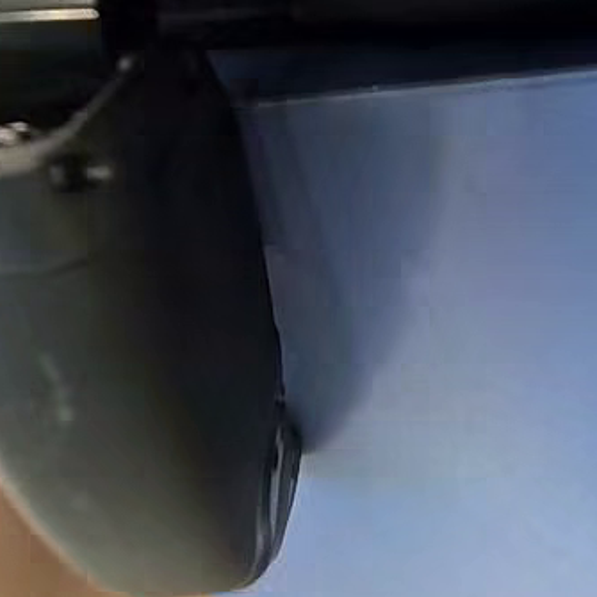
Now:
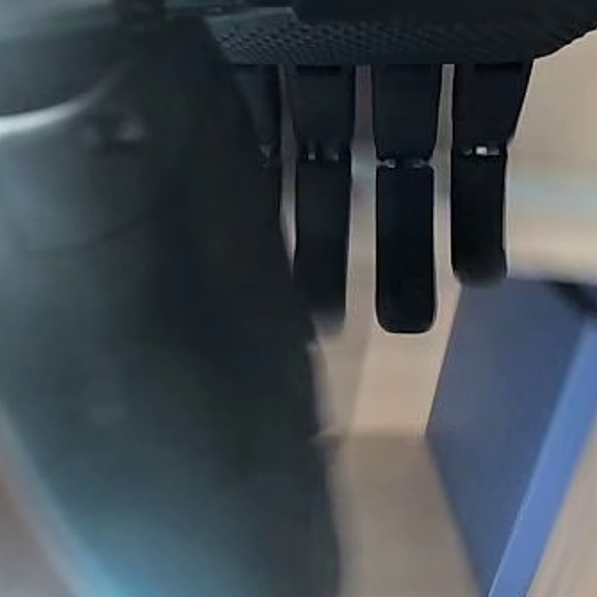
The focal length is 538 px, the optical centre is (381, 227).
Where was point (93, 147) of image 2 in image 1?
on the gripper
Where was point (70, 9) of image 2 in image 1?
moved
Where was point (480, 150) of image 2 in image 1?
moved
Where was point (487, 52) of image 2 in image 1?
on the gripper
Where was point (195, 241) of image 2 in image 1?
on the gripper
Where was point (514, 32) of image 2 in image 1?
on the gripper
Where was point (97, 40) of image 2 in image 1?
on the gripper
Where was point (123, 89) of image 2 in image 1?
on the gripper
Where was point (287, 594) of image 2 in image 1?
on the gripper
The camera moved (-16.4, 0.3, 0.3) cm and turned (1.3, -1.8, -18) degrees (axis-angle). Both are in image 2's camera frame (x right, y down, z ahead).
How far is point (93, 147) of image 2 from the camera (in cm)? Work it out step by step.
Match in image 1: it moves with the camera, so can't triangulate
Estimated depth ≈ 4.4 cm
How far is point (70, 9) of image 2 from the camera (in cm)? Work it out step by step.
Match in image 1: it moved, so can't triangulate
Estimated depth ≈ 4.7 cm
